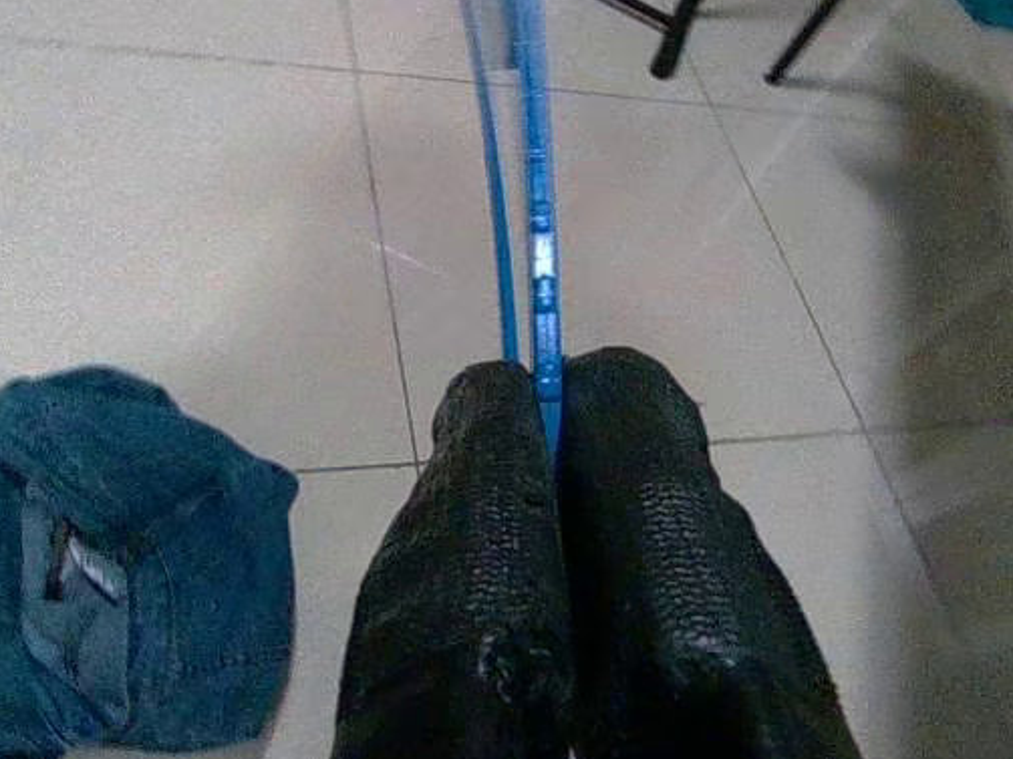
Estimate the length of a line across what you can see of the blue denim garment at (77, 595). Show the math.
Physical span: about 28.7 cm
Edge pixels: (16, 384), (120, 744)
Span in the image = sqrt((120 - 16)^2 + (744 - 384)^2) = 375 px
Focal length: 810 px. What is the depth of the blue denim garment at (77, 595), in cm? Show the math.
Depth = focal length * physical span / span in the image = 810 * 28.7 / 375 = 62.0 cm
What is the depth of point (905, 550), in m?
0.85
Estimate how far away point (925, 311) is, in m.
1.04
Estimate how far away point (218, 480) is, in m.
0.67
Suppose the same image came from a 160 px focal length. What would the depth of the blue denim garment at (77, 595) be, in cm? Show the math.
Depth = focal length * physical span / span in the image = 160 * 28.7 / 375 = 12.2 cm
